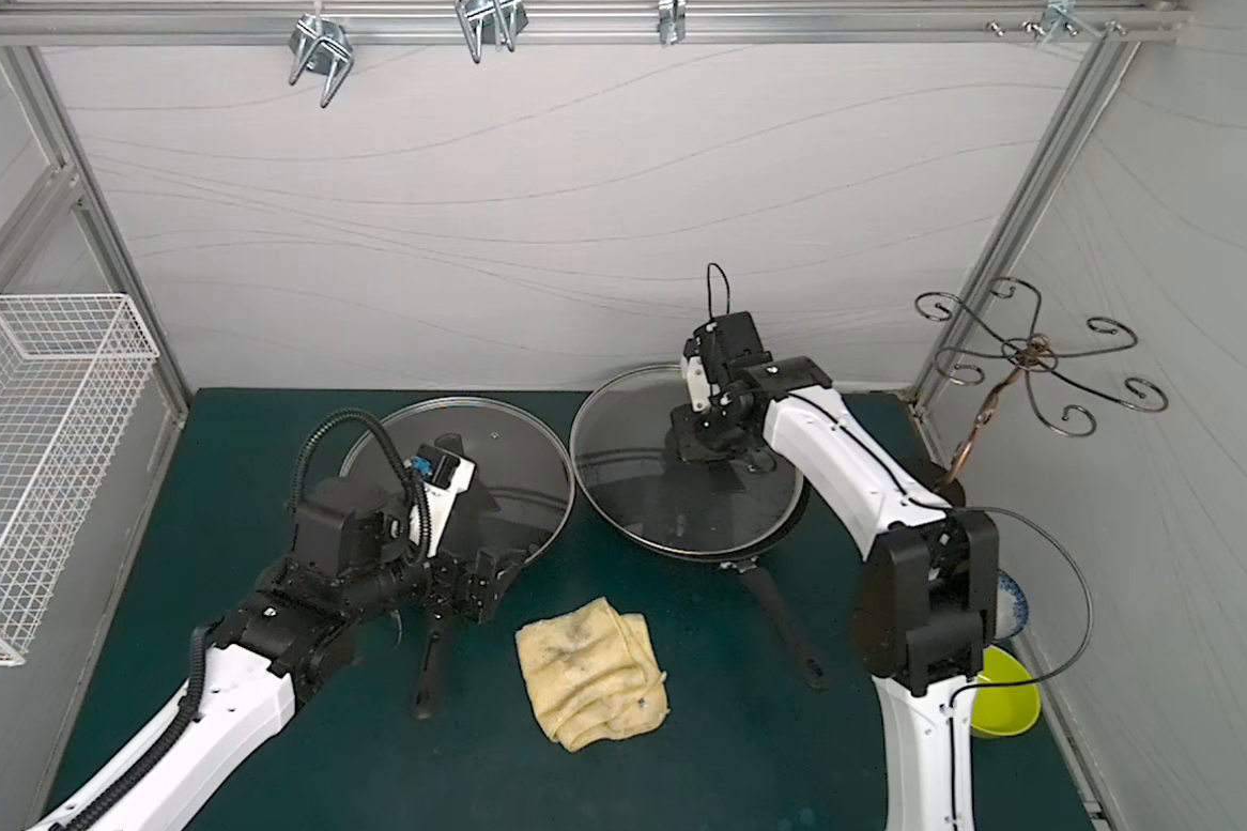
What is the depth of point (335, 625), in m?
0.58
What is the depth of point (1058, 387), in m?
0.81
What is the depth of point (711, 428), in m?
0.86
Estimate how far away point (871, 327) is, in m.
1.19
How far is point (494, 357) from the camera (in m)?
1.21
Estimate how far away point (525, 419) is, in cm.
110.4
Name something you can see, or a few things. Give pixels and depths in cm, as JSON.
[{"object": "yellow cleaning cloth", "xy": [593, 674], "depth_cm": 92.2}, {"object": "black base copper hook stand", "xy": [1018, 349], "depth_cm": 84.5}]
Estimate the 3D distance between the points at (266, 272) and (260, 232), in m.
0.06
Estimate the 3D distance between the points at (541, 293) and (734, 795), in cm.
70.4
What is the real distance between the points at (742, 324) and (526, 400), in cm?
38.4
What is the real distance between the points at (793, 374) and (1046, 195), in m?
0.54
